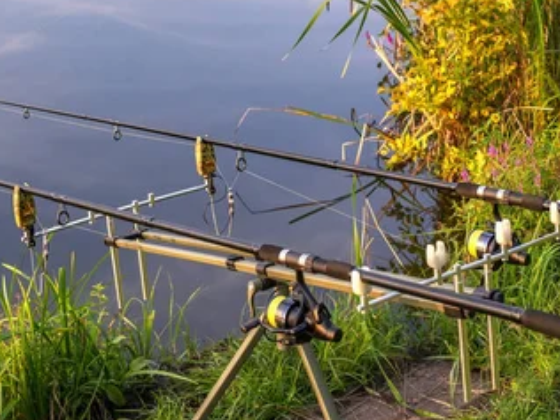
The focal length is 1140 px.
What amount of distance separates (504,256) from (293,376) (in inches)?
45.2

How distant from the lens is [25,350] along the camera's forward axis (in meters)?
4.71

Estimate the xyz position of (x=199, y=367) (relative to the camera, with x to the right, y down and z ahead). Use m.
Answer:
(-0.37, 0.73, 5.23)

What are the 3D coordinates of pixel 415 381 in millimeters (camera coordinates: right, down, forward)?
(573, 727, 4808)

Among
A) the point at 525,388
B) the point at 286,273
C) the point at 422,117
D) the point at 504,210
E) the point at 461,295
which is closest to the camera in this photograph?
the point at 461,295

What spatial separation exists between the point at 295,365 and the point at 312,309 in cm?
190

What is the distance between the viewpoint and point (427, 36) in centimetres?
762

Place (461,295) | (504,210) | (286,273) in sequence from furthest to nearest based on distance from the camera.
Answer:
1. (504,210)
2. (286,273)
3. (461,295)

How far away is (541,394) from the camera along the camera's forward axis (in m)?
4.42

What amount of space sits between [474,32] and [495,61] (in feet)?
0.91

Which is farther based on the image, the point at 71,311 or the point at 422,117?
the point at 422,117

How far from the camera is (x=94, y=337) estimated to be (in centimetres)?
501

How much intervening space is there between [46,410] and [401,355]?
1558mm

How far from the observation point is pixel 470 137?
7076 millimetres

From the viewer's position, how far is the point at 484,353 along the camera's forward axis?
499cm

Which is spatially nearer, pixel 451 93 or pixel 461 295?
pixel 461 295

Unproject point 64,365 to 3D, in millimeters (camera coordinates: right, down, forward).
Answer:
(-923, 669, 4860)

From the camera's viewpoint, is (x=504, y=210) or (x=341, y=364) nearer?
(x=341, y=364)

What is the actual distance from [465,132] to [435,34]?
79 centimetres

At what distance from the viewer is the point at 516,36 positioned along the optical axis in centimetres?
683

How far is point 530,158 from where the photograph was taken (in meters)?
6.02

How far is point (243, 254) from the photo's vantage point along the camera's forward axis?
10.9 ft

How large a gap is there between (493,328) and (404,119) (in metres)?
4.01
